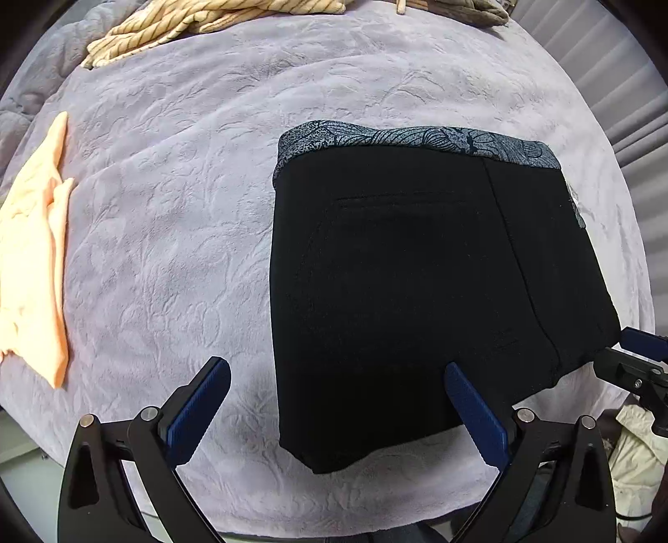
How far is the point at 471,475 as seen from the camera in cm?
16.2

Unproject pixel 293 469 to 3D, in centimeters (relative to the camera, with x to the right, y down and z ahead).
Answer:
(-3.1, 14.6, 16.1)

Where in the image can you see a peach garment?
[35, 255]

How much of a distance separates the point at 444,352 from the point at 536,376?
0.237ft

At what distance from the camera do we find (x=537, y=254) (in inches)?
5.71

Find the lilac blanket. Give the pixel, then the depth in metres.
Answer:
(166,233), 0.185 metres

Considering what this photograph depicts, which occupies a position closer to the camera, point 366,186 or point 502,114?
point 366,186

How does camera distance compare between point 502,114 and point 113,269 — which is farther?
point 502,114

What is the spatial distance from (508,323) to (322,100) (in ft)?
0.848

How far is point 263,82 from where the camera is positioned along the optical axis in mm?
218

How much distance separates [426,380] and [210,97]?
33.6 cm

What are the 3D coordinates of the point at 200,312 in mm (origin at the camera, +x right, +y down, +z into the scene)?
(-101, 22, 176)

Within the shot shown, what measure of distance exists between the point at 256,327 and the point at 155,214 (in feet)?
0.466

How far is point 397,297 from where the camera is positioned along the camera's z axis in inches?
5.28

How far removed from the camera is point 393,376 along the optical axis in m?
0.125

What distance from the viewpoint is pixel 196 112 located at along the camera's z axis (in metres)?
0.208

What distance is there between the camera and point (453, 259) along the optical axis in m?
0.141

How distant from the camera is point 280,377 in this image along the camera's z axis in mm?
136
